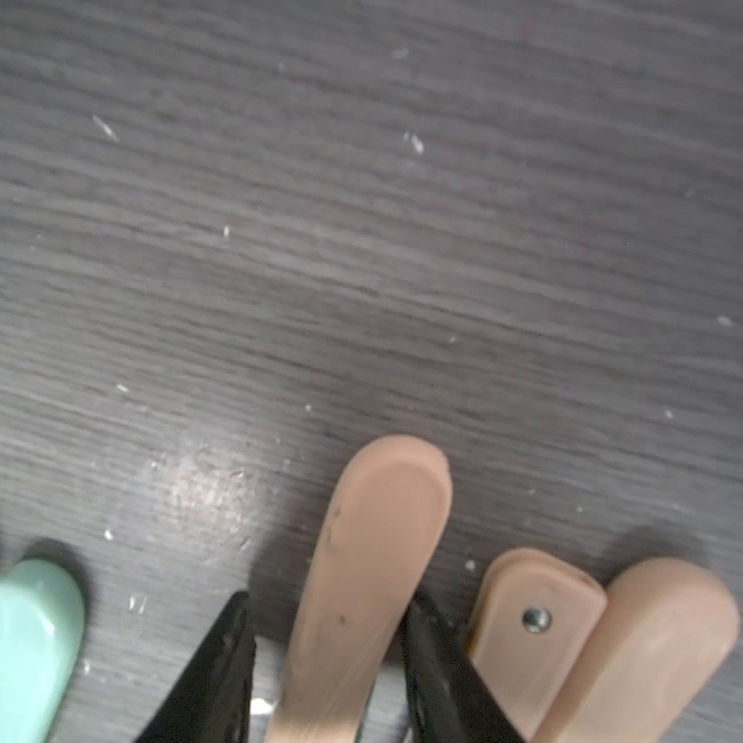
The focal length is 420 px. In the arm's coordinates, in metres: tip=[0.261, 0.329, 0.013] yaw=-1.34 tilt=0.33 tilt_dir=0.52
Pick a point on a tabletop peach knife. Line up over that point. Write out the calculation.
Tabletop peach knife: at (375, 527)
Going straight down, the gripper lands at: (343, 611)
Gap right in the picture ~ 0.007 m
Gap up in the picture ~ 0.027 m
Picture right, in the arm's axes = (cos(yaw), sin(yaw)) = (cos(-1.34), sin(-1.34)) = (0.229, -0.973)
Picture up, in the arm's axes = (-sin(yaw), cos(yaw)) = (0.973, 0.229)
Move = gap right * picture right + gap up * picture up = 0.007 * (0.229, -0.973) + 0.027 * (0.973, 0.229) = (0.028, -0.001) m
Target = tip + move = (0.261, 0.329) + (0.028, -0.001) = (0.289, 0.328) m
Length of the move = sqrt(0.028**2 + (-0.001)**2) = 0.028 m
Lined up before moving (within 0.02 m)? 0.028 >= 0.02, so no
